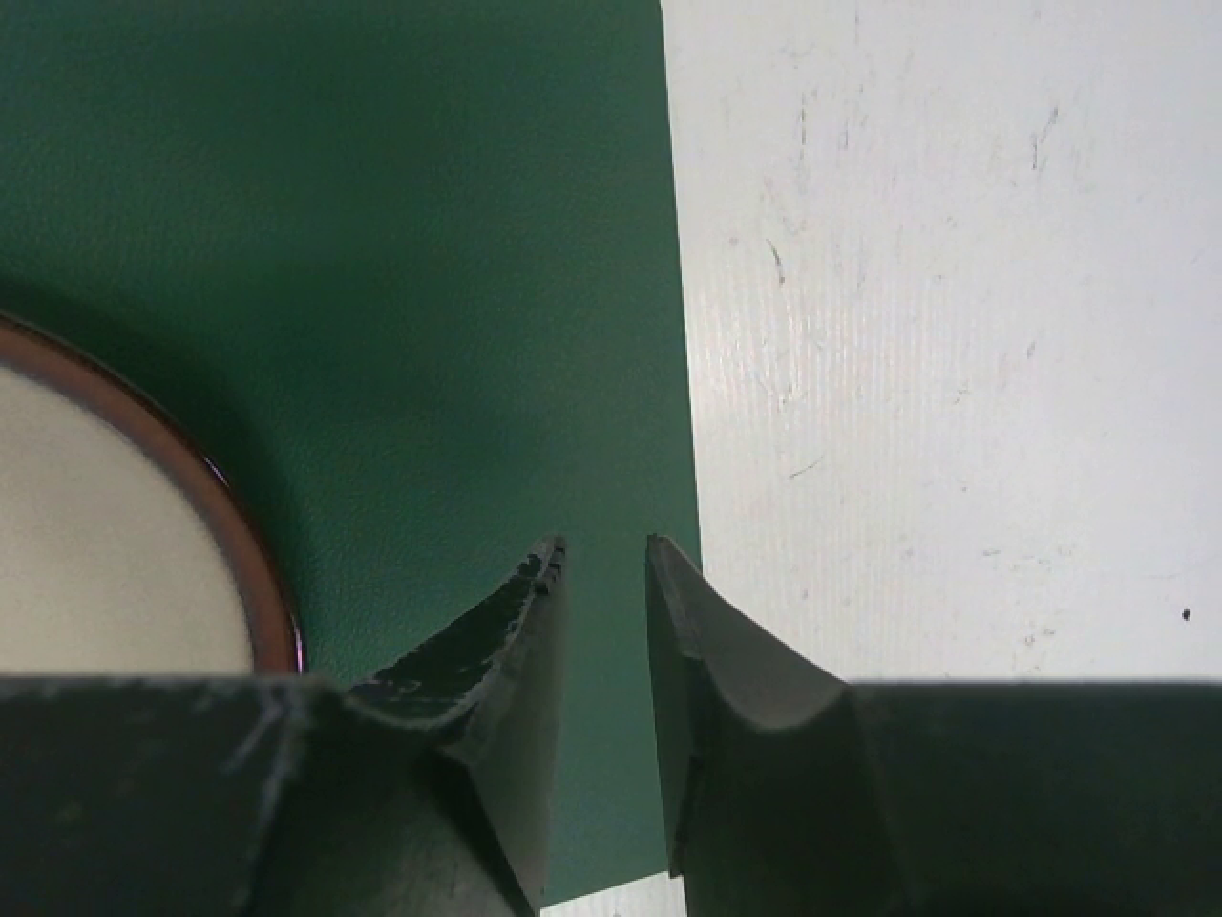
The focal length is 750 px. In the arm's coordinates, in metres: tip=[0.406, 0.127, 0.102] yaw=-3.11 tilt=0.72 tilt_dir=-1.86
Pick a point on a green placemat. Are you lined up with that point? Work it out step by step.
Green placemat: at (363, 230)
Going straight down, the gripper lands at: (539, 470)
Gap right in the picture ≈ -0.047 m
Gap up in the picture ≈ 0.069 m
Picture right, in the arm's axes = (cos(yaw), sin(yaw)) = (cos(-3.11), sin(-3.11)) = (-1.000, -0.032)
Picture up, in the arm's axes = (-sin(yaw), cos(yaw)) = (0.032, -1.000)
Move = gap right × picture right + gap up × picture up = -0.047 × (-1.000, -0.032) + 0.069 × (0.032, -1.000) = (0.049, -0.067) m
Goal = tip + move = (0.406, 0.127) + (0.049, -0.067) = (0.455, 0.060) m
Length of the move = √(0.049² + (-0.067)²) = 0.083 m
Lined up (within 0.02 m)? 0.083 ≥ 0.02, so no
